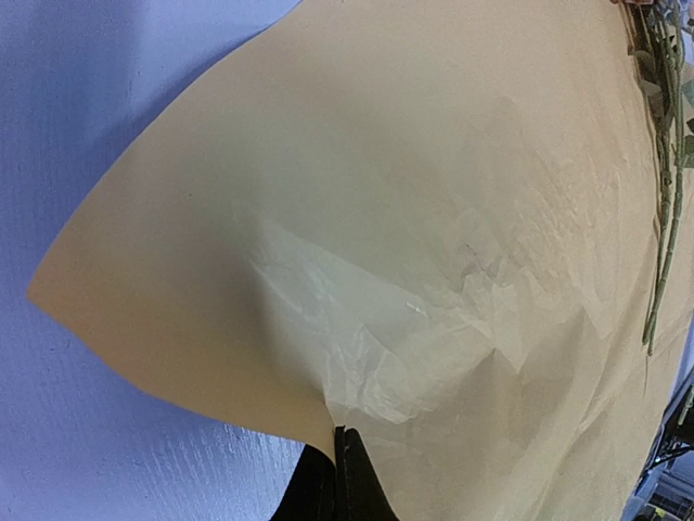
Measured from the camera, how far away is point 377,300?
117 millimetres

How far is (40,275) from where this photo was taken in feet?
0.251

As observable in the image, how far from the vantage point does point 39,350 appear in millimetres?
78

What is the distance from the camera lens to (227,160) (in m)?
0.092

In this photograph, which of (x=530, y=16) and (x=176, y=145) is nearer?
(x=176, y=145)

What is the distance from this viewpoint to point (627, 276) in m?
0.215

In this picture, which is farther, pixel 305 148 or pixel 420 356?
pixel 420 356

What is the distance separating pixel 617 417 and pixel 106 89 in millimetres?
417

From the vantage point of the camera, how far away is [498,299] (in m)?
0.145

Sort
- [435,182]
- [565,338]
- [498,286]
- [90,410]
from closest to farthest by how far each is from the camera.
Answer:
[90,410] → [435,182] → [498,286] → [565,338]

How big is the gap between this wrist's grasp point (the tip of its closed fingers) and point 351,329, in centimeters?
3.5

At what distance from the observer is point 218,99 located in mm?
90

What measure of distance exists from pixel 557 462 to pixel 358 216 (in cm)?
24.2

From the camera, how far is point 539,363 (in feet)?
0.553

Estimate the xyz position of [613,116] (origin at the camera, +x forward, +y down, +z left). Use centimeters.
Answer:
(18.2, -8.9, -17.8)

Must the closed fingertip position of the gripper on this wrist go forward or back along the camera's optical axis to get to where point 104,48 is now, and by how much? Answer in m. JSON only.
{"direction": "back", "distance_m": 0.017}

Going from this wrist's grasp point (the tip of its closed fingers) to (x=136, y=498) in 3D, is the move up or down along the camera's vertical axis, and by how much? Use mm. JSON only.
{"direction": "down", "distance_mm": 32}

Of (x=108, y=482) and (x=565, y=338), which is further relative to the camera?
(x=565, y=338)

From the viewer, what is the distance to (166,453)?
0.098 meters

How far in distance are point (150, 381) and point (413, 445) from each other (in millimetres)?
100

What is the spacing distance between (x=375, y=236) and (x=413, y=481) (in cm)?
10.6

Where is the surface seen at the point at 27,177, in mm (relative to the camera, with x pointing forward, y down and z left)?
(73, -20, 82)

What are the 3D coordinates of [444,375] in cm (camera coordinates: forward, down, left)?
(13.3, 4.6, -4.1)

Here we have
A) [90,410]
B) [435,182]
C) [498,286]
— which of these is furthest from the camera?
[498,286]

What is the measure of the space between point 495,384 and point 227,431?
0.116 m

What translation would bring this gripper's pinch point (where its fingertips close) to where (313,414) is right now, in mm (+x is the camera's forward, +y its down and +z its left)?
(17, -1, 8)

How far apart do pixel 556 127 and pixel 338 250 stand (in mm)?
130
